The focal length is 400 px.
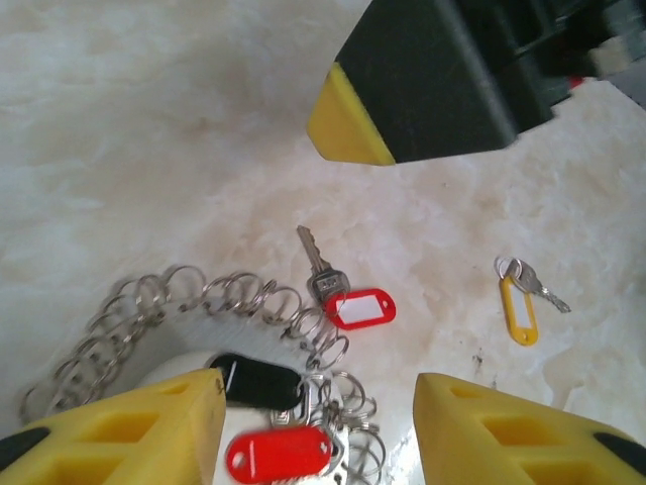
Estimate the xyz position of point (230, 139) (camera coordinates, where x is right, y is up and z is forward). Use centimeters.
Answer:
(-5.5, 6.8, 25.7)

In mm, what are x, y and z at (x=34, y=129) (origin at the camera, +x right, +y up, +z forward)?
(-158, 65, 221)

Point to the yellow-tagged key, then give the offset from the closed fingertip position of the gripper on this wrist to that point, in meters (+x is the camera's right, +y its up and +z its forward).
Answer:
[519,308], offset (0.137, -0.008, 0.175)

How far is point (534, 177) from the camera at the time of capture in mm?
329

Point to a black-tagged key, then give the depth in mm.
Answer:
(257, 382), 197 mm

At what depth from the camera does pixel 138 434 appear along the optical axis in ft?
0.241

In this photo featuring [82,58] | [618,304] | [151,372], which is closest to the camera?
[151,372]

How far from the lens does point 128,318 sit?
0.197 m

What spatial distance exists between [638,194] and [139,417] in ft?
1.467

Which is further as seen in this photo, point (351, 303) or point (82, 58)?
point (82, 58)

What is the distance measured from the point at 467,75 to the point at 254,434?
176 millimetres

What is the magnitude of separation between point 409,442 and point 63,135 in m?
0.258

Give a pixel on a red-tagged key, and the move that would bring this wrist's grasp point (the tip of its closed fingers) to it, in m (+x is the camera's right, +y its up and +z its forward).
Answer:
(278, 453), offset (-0.019, -0.064, 0.093)

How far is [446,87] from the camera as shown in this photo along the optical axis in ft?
0.350

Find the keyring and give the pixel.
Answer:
[339,286]

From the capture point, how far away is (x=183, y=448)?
0.069 meters

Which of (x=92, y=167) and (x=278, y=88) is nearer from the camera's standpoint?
(x=92, y=167)

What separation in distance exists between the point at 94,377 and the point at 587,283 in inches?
13.09

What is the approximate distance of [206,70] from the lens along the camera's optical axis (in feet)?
0.898

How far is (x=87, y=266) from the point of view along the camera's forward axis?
0.201m

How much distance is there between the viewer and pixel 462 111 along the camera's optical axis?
108mm
